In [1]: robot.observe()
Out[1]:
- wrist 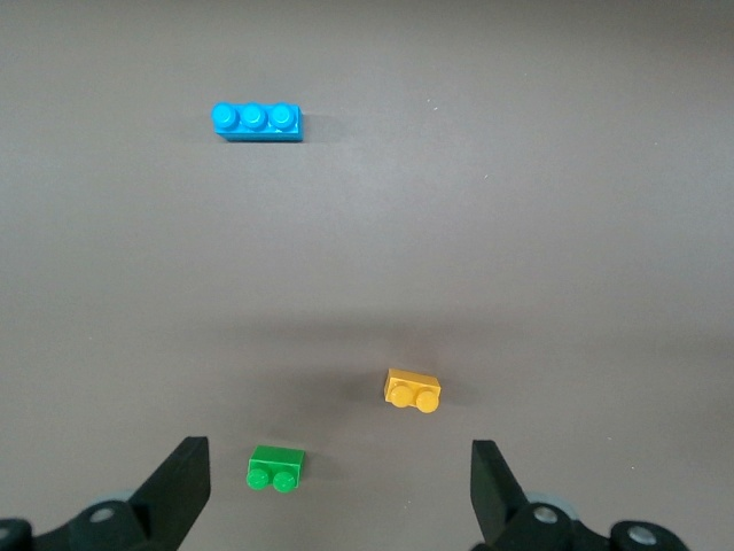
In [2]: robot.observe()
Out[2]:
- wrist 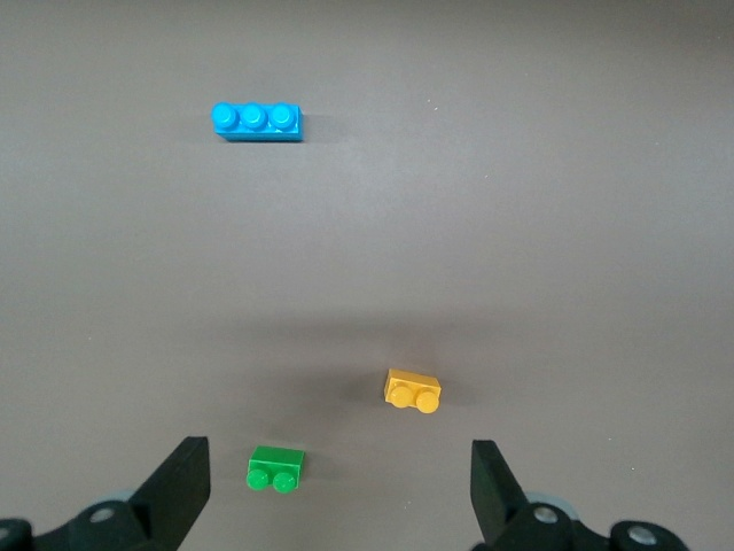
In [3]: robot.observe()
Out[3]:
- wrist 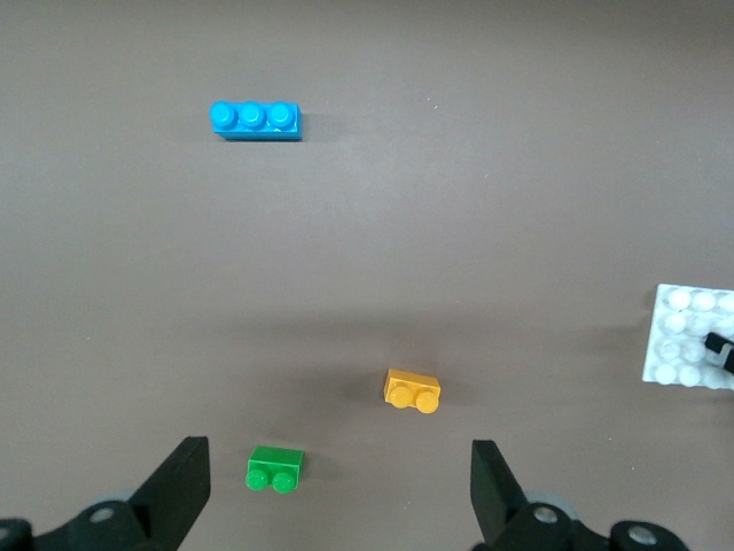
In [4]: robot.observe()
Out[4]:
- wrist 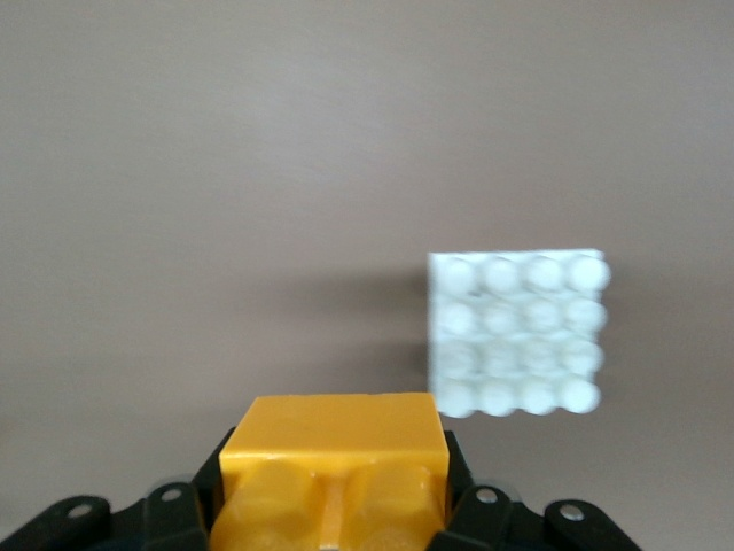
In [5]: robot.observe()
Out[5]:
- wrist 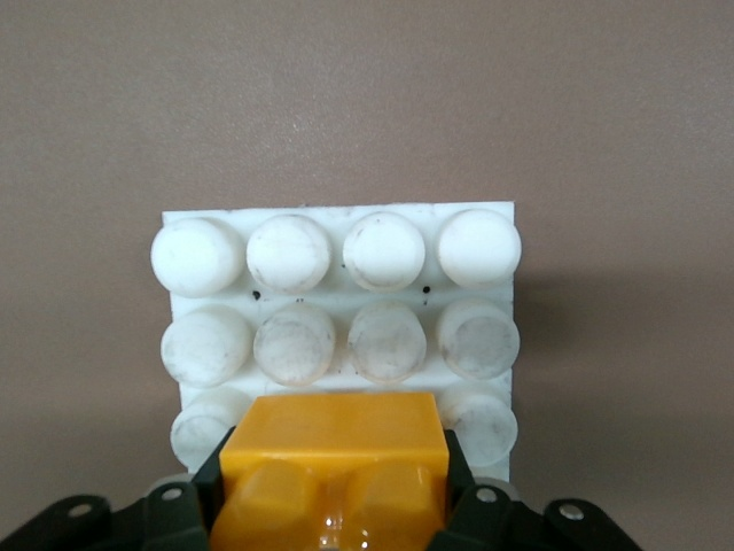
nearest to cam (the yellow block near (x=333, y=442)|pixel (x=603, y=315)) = the yellow block near (x=333, y=442)
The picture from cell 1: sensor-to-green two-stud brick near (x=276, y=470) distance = 0.53 m
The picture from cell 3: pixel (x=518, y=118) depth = 0.53 m
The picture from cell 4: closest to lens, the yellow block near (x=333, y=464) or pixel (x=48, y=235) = the yellow block near (x=333, y=464)
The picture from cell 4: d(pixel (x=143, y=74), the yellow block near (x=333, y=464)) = 0.31 m
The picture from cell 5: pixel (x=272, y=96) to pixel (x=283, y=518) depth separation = 0.05 m
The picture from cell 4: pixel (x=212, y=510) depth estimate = 0.12 m
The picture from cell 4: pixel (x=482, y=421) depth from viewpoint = 0.37 m
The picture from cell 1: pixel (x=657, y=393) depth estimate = 0.57 m
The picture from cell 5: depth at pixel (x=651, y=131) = 0.16 m
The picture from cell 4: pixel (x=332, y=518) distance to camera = 0.11 m
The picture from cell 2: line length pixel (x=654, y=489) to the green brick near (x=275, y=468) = 0.50 m
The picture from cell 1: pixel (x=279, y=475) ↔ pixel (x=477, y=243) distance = 0.37 m
